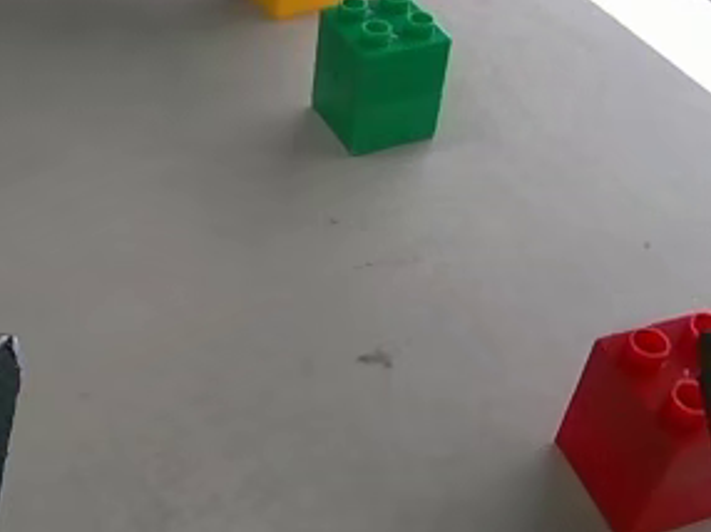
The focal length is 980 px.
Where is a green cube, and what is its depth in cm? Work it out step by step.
Position in the image: (379, 48)
Opposite edges: (316, 64), (444, 77)
Size in the image = √((444 - 316)² + (77 - 64)²) = 129 px
Physical size ≈ 4.0 cm
Distance = focal length · physical size / size in the image = 980 · 4.0 / 129 = 30.4 cm
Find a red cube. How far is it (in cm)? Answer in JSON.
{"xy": [632, 433], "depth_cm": 20.0}
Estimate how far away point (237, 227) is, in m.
0.279
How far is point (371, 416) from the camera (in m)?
0.233
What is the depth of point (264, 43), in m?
0.349
